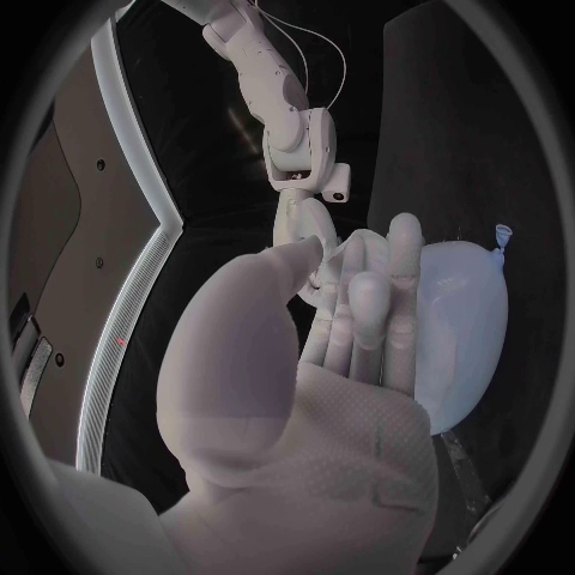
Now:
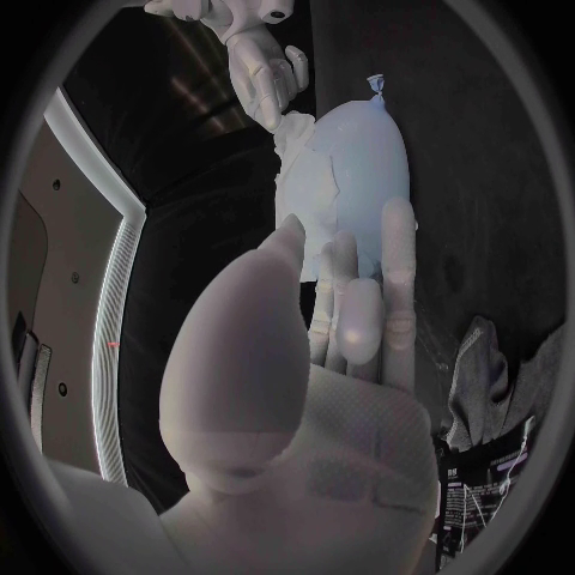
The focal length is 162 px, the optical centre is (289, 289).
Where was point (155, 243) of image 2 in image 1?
[184, 262]
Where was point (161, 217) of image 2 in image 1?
[195, 238]
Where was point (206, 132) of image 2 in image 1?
[251, 173]
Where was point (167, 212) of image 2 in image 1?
[202, 236]
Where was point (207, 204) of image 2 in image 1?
[244, 243]
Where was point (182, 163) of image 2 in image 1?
[226, 194]
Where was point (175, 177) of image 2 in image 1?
[216, 205]
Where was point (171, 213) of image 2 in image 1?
[206, 239]
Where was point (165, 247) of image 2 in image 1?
[194, 271]
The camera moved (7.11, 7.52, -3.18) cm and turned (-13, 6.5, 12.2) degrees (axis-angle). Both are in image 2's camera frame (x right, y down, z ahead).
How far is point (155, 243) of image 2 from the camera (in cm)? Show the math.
Match in image 1: (184, 262)
Lens distortion: too large to triangulate
Estimated depth: about 102.0 cm
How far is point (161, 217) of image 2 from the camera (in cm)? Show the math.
Match in image 1: (195, 238)
Lens distortion: too large to triangulate
Estimated depth: about 107.5 cm
